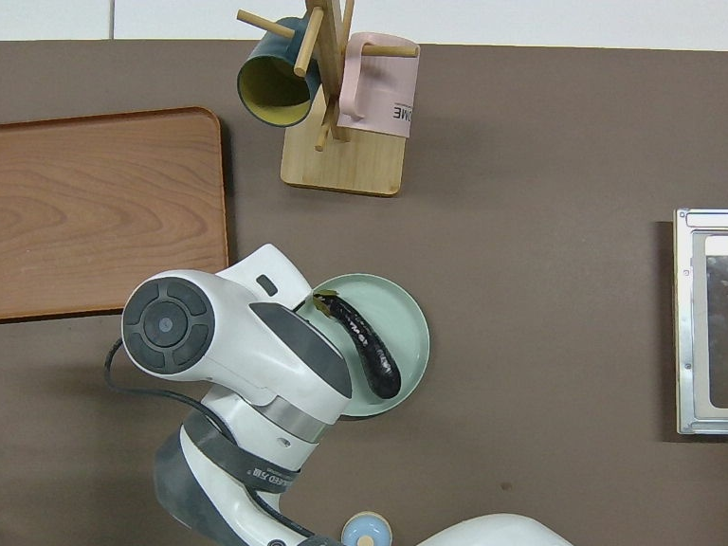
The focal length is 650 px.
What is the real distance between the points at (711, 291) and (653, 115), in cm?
25.4
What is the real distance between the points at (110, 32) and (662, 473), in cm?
94.5
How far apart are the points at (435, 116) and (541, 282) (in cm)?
26.7
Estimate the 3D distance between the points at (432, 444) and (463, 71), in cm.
50.4
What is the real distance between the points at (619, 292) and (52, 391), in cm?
75.2
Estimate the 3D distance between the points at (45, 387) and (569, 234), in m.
0.718
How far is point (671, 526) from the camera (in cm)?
83.8
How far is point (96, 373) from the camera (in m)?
0.842
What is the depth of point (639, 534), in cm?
83.8
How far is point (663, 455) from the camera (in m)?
0.841
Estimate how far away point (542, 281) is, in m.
0.861
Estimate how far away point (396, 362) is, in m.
0.837
